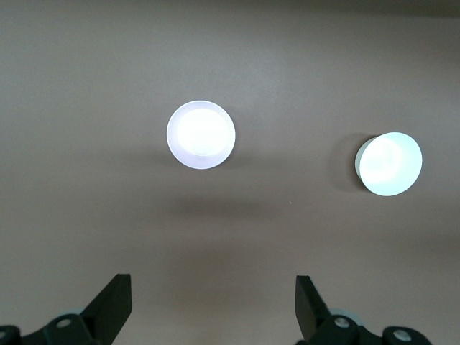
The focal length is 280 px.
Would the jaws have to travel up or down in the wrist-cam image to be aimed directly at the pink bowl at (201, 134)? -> To point right at the pink bowl, the image-frame shift for the gripper is up.
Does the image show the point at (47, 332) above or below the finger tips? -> In the image, the point at (47, 332) is below the finger tips.
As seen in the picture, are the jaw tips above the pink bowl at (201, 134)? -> No.
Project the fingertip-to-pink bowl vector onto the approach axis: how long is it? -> The gripper's remaining advance to be level with the pink bowl is 15 in.
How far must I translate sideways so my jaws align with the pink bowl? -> Centering the tool tip on the pink bowl calls for a sideways translation of 2 in left.
